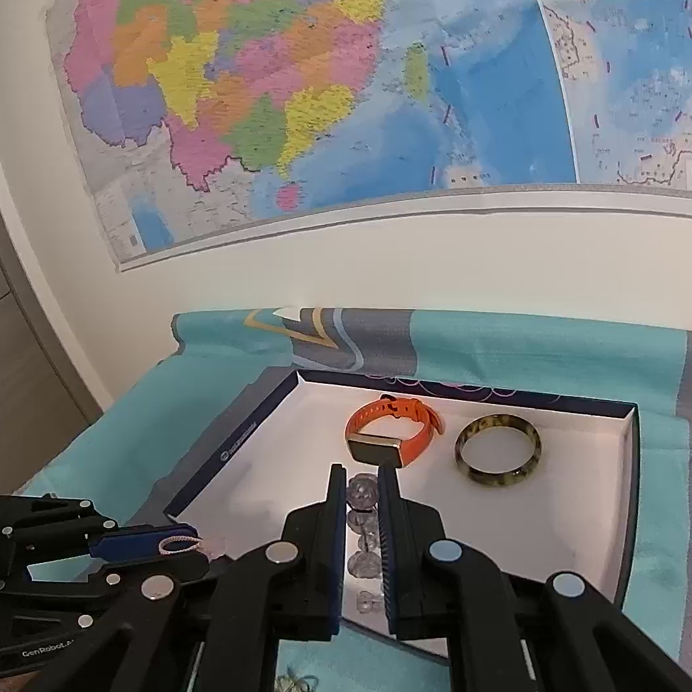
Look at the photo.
pos of the big map relative to cam, x right, y down, z forward, in cm -10.8, -29.8, 30.5
Please provide the camera-relative position of the orange watch as an (x, y, z) triple in cm, using the convention x right, y down, z forward. 1.7, 5.2, 27.7
